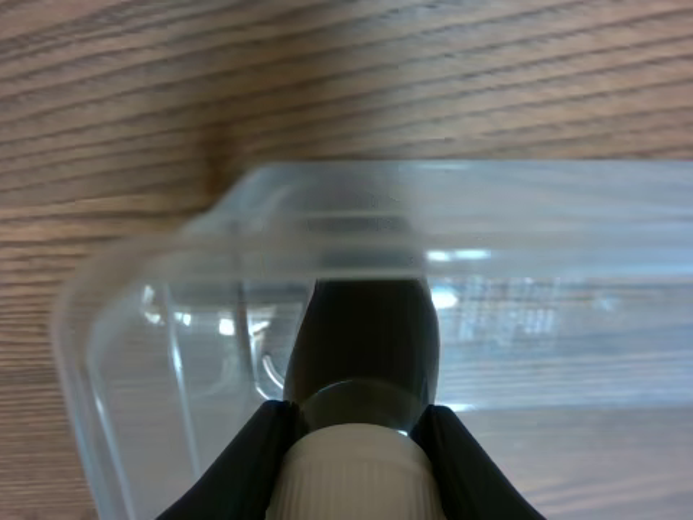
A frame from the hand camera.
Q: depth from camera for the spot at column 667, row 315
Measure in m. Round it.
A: 0.20
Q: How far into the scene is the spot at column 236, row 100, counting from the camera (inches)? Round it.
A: 6
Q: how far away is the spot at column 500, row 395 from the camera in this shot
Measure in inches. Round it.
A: 8
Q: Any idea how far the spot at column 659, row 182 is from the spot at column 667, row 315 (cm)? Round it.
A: 6
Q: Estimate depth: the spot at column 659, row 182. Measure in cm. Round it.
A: 17
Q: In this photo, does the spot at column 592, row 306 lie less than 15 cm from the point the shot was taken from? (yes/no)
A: No.
